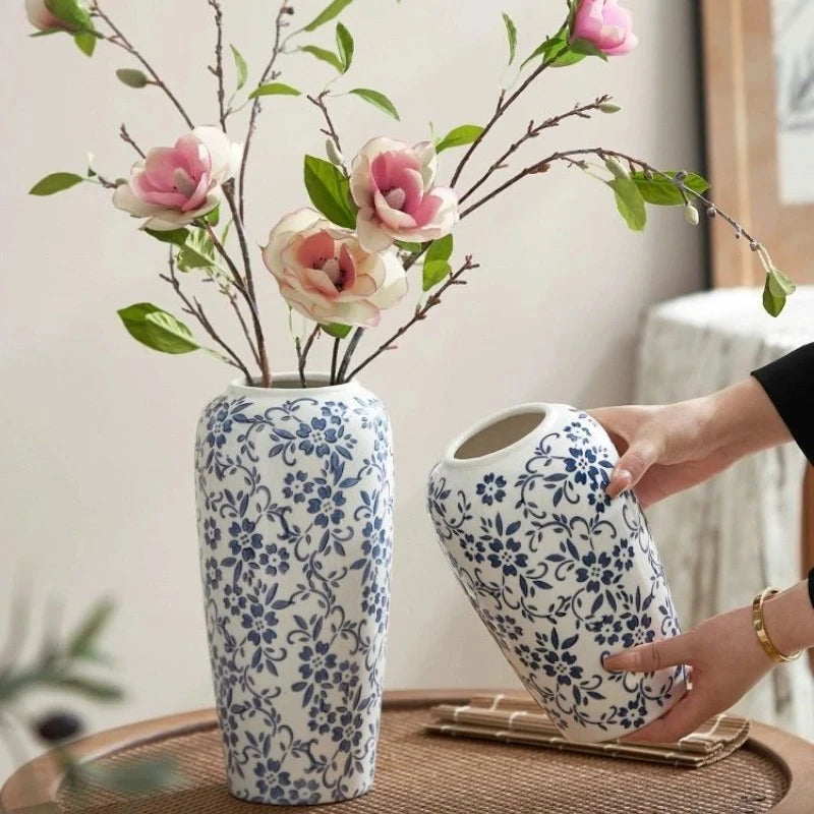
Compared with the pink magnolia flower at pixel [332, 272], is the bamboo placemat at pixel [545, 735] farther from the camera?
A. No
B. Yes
B.
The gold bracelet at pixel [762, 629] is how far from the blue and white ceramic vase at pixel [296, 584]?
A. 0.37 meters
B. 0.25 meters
A.
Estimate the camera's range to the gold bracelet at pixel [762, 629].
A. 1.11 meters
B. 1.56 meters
B.
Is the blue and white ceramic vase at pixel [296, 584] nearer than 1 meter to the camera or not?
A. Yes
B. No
B.
